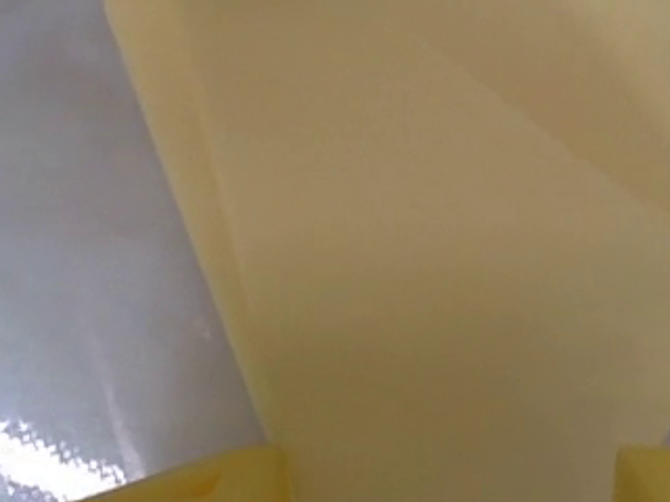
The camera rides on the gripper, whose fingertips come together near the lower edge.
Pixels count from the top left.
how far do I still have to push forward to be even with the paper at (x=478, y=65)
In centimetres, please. 4 centimetres
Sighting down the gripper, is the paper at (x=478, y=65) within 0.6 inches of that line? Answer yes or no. No
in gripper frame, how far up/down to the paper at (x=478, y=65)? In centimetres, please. 4 centimetres up
